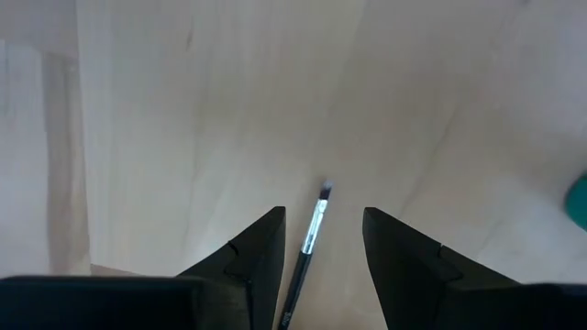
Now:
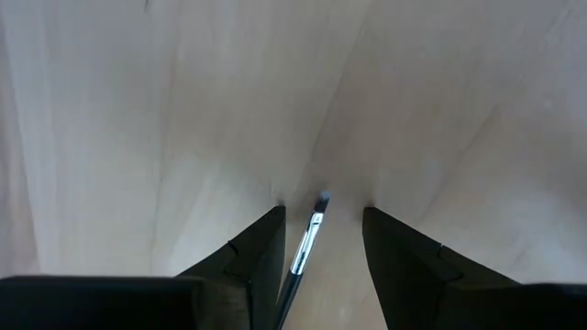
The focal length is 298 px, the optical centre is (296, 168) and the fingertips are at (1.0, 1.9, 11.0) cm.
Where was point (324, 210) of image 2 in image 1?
[327, 197]
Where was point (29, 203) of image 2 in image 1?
[86, 203]
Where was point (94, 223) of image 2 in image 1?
[138, 218]
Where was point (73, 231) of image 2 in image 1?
[121, 226]
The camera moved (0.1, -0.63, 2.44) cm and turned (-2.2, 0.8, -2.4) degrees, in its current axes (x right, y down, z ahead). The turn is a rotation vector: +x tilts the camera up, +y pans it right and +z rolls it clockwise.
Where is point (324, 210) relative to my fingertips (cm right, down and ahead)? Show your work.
Same point in image 1: (327, 197)
Lens distortion: small
Corrected for the turn = (327, 197) rotated by (2.2, -0.8, 2.4) degrees = (322, 187)
Parallax in y = 187 − 210 = -23 px
Pixels from centre = 187 − 168 = 19 px
Depth = (focal length × move down − pixels from centre × move ahead) / parallax = (298 × (-0.63) − 19 × 2.44) / (-23) = (-187.74 − 46.36) / (-23) = -234.1 / (-23) = 10.2 cm
Right of the camera = (x − centre x) × depth / focal length = (324 − 296) × 10.2 / 298 = 1.0 cm
Down from the camera = (y − centre y) × depth / focal length = (210 − 168) × 10.2 / 298 = 1.4 cm
Offset = (right, down, depth) − fingertips = (1.0, 1.4, 10.2) − (1.0, 1.9, 11.0) = (0.0, -0.5, -0.8) cm
Between the fingers? yes
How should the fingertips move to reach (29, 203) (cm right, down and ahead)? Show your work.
Same point in image 1: (86, 203)
Lens distortion: small
Corrected for the turn = (86, 203) rotated by (2.2, -0.8, 2.4) degrees = (79, 183)
Parallax in x = 79 − 29 = 50 px
Pixels from centre = 79 − 296 = -217 px
Depth = (focal length × move right − pixels from centre × move ahead) / parallax = (298 × 0.1 − (-217) × 2.44) / 50 = (29.8 − (-529.48)) / 50 = 559.28 / 50 = 11.2 cm
Right of the camera ≈ -10.2 cm
Down from the camera ≈ 1.4 cm
Offset = (right, down, depth) − fingertips = (-10.2, 1.4, 11.2) − (1.0, 1.9, 11.0) = (-11.2, -0.5, 0.2) cm
Between the fingers? no
